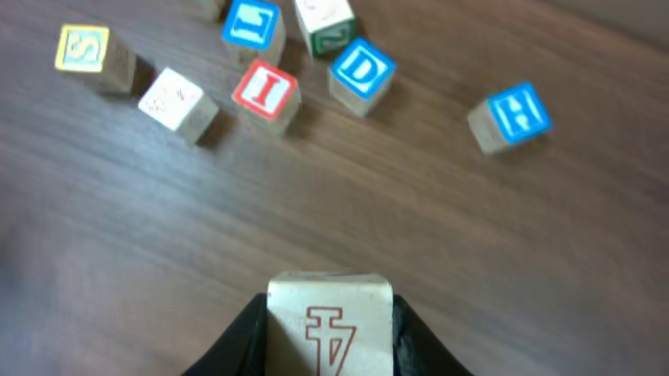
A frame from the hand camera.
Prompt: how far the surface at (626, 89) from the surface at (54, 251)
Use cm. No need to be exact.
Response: 40 cm

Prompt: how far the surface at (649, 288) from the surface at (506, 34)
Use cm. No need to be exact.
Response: 19 cm

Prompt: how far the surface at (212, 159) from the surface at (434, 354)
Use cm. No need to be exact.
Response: 20 cm

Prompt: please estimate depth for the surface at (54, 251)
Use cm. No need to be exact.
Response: 22 cm

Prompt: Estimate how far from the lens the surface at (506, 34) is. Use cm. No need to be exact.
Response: 24 cm

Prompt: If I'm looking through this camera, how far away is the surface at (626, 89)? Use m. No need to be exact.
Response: 0.24 m

